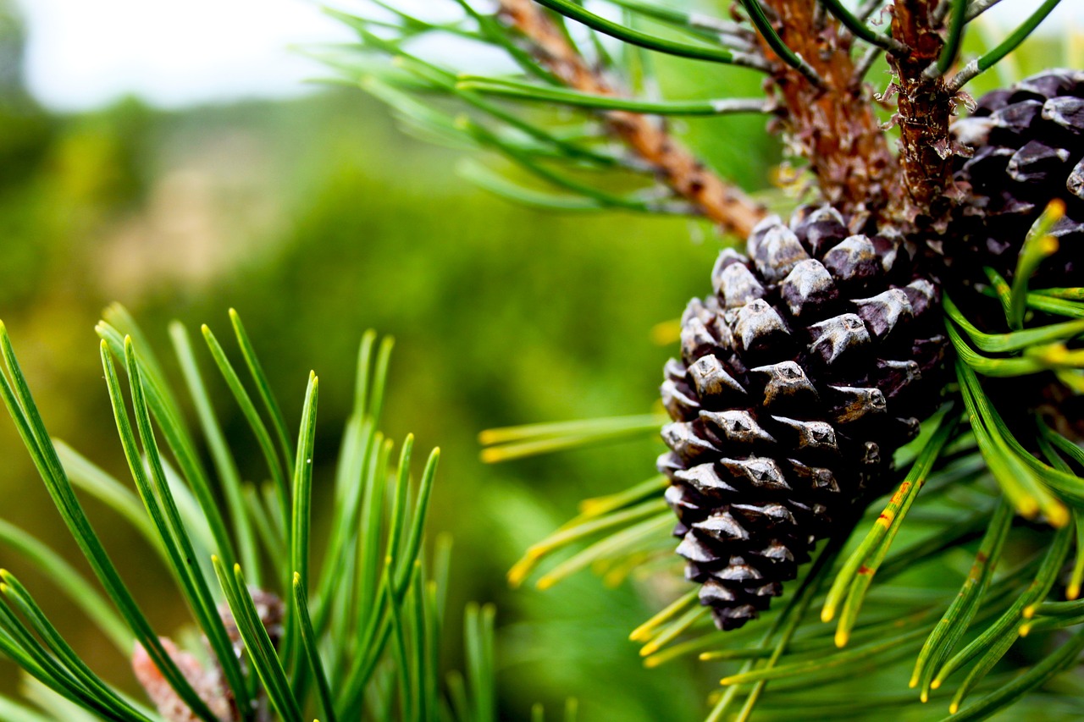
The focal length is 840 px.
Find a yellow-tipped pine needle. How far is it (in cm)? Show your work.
Pixel: (673, 630)
Edges: (639, 655), (707, 607)
Size in the image = √((707 − 639)² + (655 − 607)²) = 83 px
Physical size ≈ 1.5 cm
Distance from the camera = focal length × physical size ÷ size in the image = 840 × 1.5 ÷ 83 = 15.2 cm
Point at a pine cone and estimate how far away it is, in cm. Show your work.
Pixel: (793, 399)
Edges: (708, 604), (867, 230)
Size in the image = √((867 − 708)² + (604 − 230)²) = 406 px
Physical size ≈ 6.7 cm
Distance from the camera = focal length × physical size ÷ size in the image = 840 × 6.7 ÷ 406 = 13.9 cm
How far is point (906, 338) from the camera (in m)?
0.14
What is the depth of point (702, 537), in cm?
14.1
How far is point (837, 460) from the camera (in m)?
0.14
